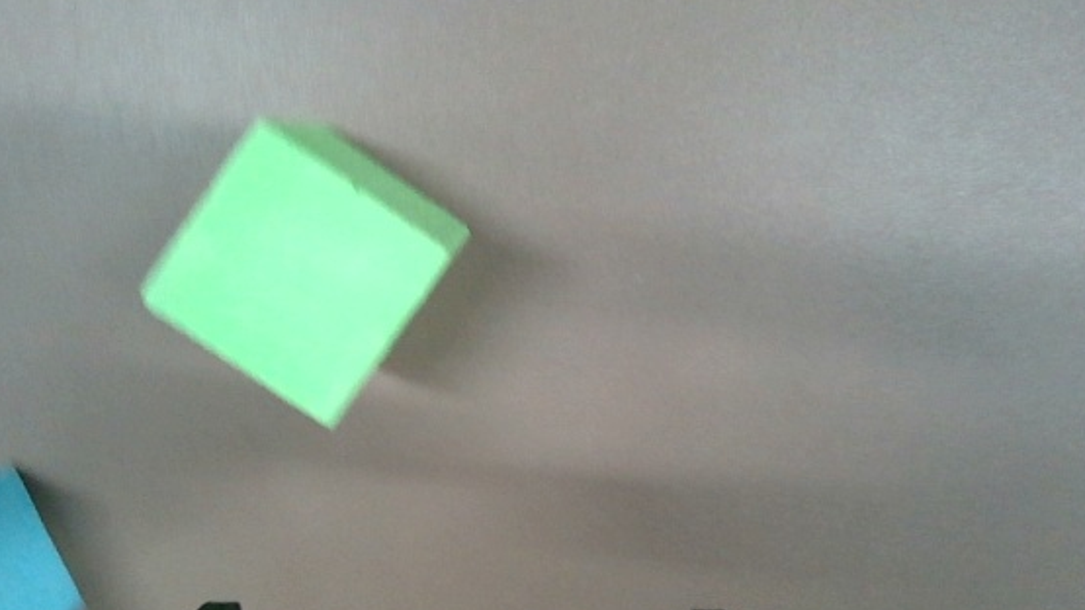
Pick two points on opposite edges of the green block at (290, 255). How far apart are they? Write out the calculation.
Real size ≈ 6.1 cm
Edge pixels: (204, 195), (400, 332)
Size in the image = √((400 − 204)² + (332 − 195)²) = 239 px
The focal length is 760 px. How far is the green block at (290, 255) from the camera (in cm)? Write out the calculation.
Distance from the camera = focal length × real size ÷ size in the image = 760 × 6.1 ÷ 239 = 19.4 cm
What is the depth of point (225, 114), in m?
0.25
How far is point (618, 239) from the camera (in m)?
0.25
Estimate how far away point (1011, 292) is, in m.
0.25
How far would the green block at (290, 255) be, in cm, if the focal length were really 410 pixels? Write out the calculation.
Distance from the camera = focal length × real size ÷ size in the image = 410 × 6.1 ÷ 239 = 10.5 cm
